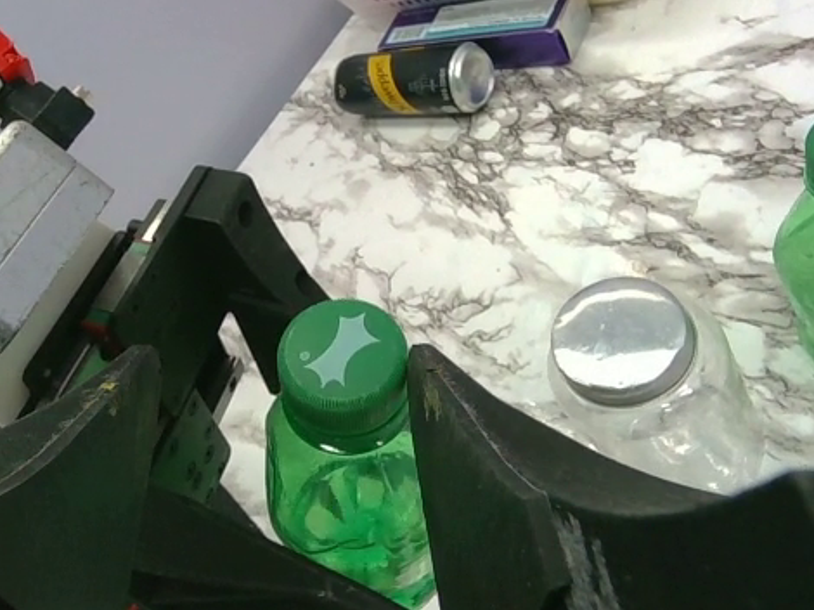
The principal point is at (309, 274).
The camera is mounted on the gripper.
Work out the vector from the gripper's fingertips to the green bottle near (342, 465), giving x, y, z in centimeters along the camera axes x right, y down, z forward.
(1.4, 2.8, 2.1)

